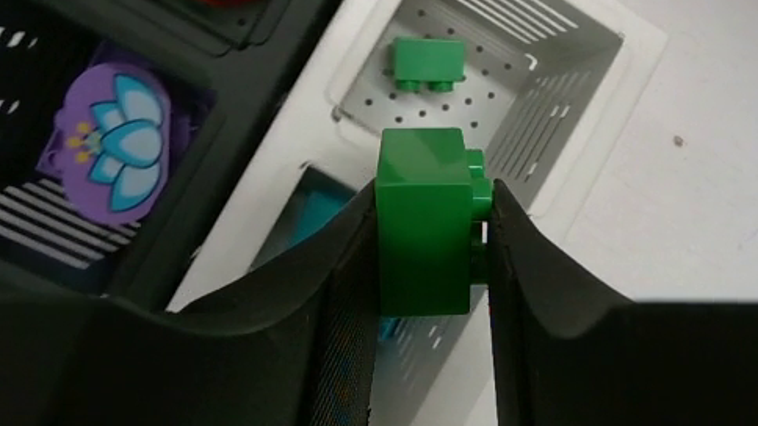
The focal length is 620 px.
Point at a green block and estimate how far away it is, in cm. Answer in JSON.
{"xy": [429, 63], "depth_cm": 27.8}
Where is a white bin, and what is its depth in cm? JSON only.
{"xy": [563, 60], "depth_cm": 27.7}
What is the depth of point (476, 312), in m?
0.211
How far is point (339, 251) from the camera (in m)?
0.097
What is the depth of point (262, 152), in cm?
19.8
